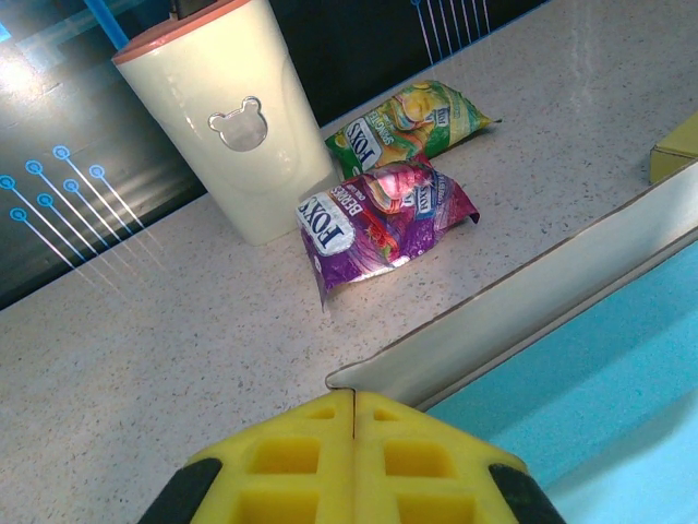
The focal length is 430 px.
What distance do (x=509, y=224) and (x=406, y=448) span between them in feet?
0.963

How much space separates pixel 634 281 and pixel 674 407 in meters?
0.030

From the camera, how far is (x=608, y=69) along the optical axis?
446mm

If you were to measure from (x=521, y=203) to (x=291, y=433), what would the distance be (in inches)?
12.68

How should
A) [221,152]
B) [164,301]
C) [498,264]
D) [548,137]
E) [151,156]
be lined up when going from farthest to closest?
[151,156]
[164,301]
[548,137]
[221,152]
[498,264]

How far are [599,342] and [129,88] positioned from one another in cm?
58.4

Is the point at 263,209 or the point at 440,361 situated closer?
the point at 440,361

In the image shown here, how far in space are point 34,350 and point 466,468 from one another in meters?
0.534

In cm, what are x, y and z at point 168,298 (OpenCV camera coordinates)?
(-18.4, 3.8, 43.1)

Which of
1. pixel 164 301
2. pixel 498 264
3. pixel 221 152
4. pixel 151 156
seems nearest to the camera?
pixel 498 264

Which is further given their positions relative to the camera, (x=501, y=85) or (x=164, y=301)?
(x=501, y=85)

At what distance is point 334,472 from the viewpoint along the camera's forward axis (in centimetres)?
6.0

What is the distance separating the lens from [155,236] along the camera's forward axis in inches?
21.53

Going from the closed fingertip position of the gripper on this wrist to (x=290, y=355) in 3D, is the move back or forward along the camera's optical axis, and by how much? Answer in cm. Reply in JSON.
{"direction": "forward", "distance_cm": 22.4}

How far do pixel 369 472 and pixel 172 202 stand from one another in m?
0.612

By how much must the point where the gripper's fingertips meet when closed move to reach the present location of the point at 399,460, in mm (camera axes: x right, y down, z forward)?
(7, -1, -22)

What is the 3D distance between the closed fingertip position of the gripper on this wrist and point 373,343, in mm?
206

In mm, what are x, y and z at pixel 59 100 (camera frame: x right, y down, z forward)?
(-344, -190, 499)

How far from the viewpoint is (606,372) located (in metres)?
0.095

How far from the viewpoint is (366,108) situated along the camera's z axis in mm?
593

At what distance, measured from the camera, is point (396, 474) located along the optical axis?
7.0 cm

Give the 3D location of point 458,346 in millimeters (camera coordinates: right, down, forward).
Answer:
(25, 19, 95)

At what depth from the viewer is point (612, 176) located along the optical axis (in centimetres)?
33.0

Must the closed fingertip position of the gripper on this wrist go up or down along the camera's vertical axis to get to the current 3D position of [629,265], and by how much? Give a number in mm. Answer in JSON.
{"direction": "up", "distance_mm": 33}

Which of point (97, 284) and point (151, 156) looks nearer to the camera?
point (97, 284)

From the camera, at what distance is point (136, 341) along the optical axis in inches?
15.69

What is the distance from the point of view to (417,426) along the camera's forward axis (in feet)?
0.242
